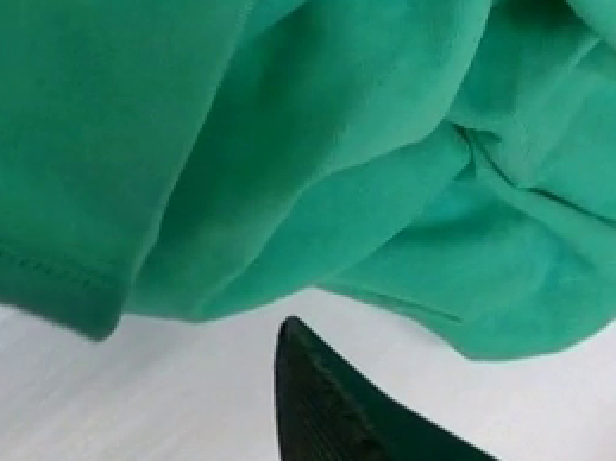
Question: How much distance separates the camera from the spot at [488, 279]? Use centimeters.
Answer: Somewhere near 22.8 cm.

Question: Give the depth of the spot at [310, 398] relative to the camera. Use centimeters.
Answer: It's 11.6 cm away.

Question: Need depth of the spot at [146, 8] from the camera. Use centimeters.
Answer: Roughly 12.3 cm from the viewpoint.

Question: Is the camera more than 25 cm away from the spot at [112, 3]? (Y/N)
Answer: N

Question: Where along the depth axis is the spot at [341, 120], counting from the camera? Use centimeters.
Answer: I'd estimate 15.4 cm.

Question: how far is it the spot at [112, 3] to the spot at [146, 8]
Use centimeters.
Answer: Roughly 0.5 cm in a straight line.

